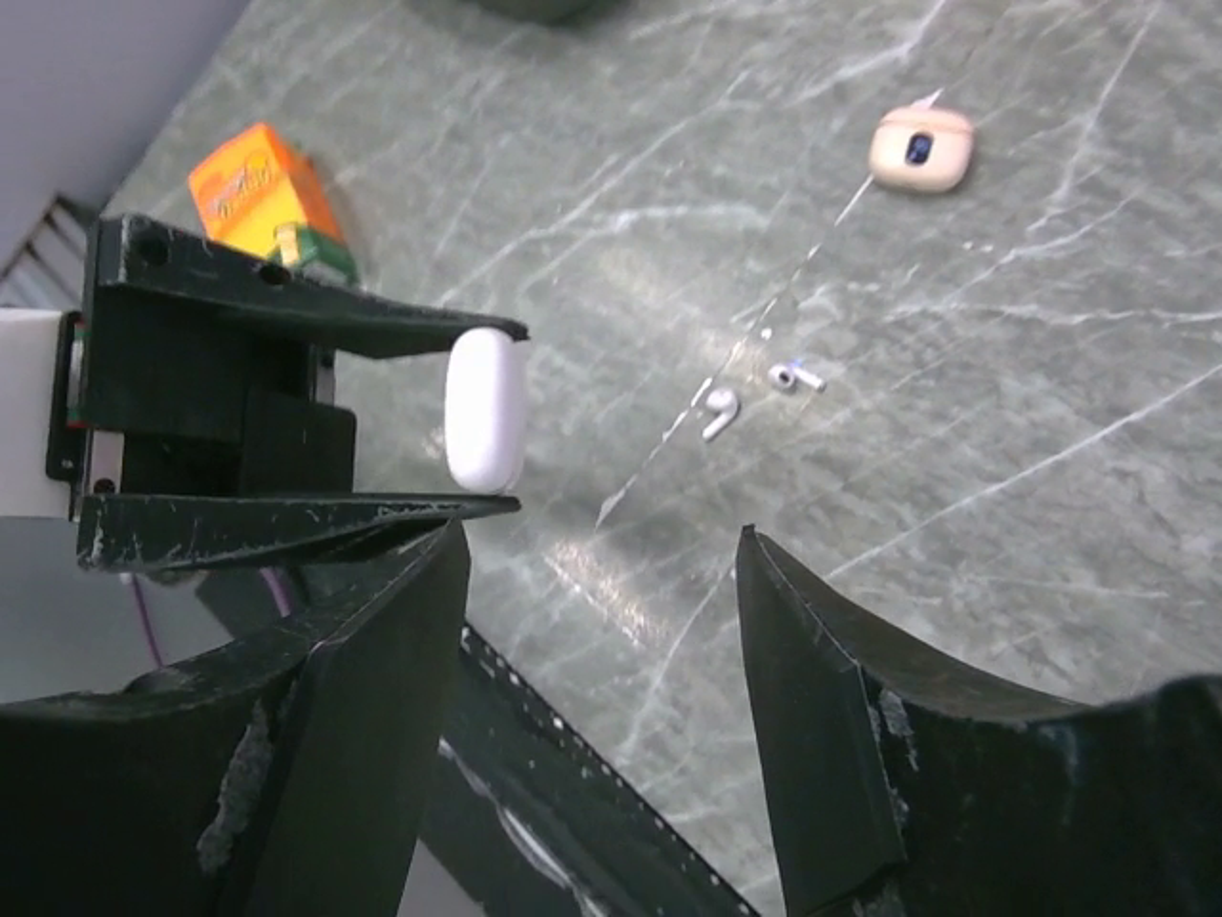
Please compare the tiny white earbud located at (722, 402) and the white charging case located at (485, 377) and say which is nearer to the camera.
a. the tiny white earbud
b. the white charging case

b

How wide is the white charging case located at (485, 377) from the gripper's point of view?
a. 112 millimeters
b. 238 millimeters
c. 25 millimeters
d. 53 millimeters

c

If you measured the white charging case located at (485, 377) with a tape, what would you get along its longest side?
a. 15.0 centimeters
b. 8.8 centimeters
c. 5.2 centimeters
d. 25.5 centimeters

c

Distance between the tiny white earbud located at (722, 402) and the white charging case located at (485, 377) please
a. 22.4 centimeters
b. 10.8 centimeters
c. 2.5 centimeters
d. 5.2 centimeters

a

